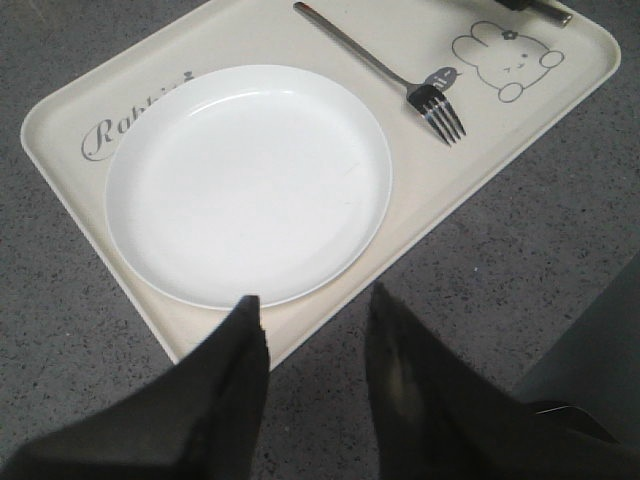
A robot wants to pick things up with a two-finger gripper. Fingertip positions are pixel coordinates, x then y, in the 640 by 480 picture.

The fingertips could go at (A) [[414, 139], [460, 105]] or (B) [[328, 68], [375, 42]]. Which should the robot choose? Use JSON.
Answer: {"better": "A", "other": "off_balance"}

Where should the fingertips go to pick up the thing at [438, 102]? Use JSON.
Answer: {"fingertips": [[379, 88], [406, 70]]}

